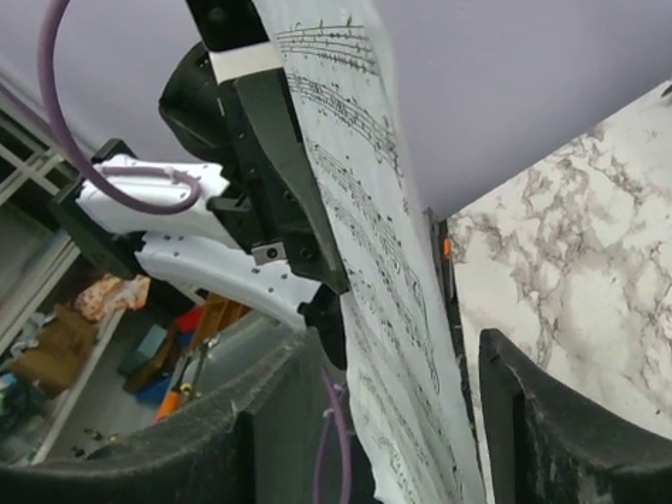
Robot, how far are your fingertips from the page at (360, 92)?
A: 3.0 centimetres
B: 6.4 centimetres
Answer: B
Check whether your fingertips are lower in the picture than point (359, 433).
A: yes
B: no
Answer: B
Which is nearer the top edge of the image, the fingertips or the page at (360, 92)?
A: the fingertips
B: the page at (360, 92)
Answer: B
